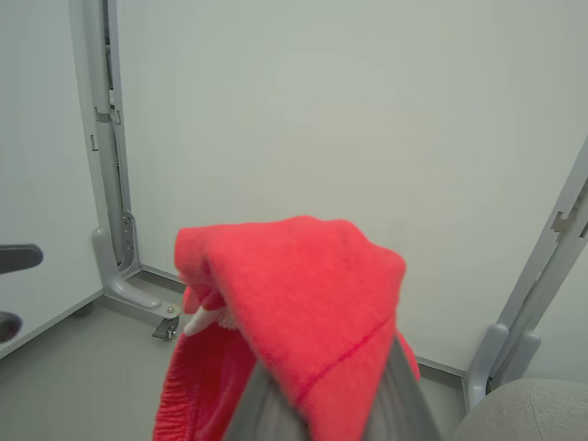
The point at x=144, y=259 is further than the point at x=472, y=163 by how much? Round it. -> 0.39m
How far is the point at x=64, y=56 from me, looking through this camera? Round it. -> 0.58m
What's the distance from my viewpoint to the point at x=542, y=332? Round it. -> 0.59m
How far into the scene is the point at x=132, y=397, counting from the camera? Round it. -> 0.65m
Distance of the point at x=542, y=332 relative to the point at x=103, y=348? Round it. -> 1.00m
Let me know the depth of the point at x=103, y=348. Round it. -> 0.75m
